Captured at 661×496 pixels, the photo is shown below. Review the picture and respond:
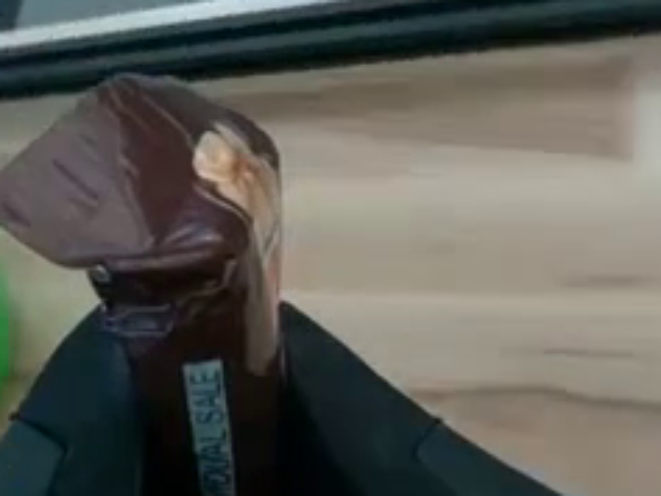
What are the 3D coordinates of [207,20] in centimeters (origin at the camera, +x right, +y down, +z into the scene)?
(-5.4, -10.0, 39.4)

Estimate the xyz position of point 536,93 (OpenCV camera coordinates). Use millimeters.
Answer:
(73, -57, 350)

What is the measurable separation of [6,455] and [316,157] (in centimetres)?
30.8

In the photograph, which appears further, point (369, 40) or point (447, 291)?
point (369, 40)

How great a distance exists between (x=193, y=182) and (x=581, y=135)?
28.4 centimetres

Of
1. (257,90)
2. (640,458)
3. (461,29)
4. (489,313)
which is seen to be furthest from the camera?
(257,90)

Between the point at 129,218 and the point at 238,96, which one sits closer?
the point at 129,218

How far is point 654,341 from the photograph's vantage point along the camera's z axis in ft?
1.023

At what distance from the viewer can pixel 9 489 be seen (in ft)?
0.203

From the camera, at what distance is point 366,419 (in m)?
0.078

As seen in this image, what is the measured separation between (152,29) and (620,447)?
25.1cm

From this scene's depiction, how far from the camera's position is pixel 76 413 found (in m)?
0.074

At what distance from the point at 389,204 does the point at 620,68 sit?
93mm

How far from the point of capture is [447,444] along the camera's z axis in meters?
0.075

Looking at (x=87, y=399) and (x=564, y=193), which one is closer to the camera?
(x=87, y=399)

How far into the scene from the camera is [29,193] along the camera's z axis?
0.079m

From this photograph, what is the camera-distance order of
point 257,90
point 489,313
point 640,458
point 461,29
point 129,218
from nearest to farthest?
point 129,218
point 640,458
point 489,313
point 461,29
point 257,90

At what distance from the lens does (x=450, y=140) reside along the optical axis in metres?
0.354

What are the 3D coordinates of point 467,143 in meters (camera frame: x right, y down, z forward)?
(0.049, -0.039, 0.352)

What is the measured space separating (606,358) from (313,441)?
9.93 inches

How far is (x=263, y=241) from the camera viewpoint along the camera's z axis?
0.251ft

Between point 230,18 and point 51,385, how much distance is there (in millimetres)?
332

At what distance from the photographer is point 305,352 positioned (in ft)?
0.301
